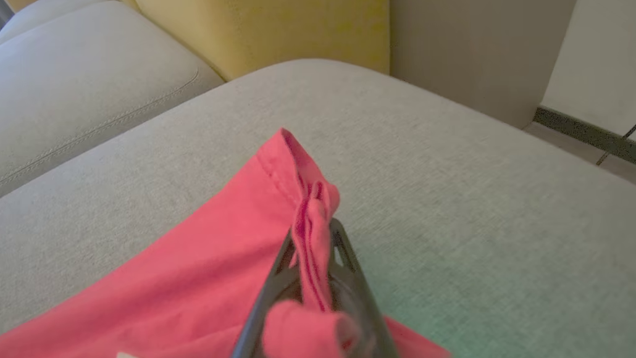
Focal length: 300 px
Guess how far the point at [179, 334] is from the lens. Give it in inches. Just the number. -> 4.6
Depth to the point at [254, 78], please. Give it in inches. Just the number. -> 14.4
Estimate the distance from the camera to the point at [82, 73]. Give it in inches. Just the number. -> 20.4
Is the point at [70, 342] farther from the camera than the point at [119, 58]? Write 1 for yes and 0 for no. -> 0
